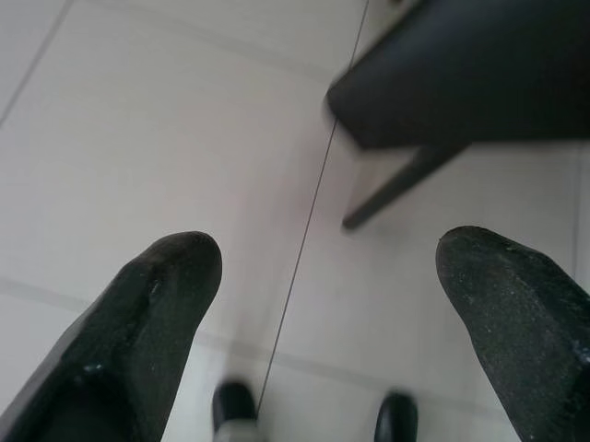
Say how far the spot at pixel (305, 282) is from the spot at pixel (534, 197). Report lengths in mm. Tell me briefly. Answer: ~540 millimetres
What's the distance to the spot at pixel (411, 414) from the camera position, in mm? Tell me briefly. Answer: Close to 621 millimetres.
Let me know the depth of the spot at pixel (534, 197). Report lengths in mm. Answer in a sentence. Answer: Its depth is about 813 millimetres.
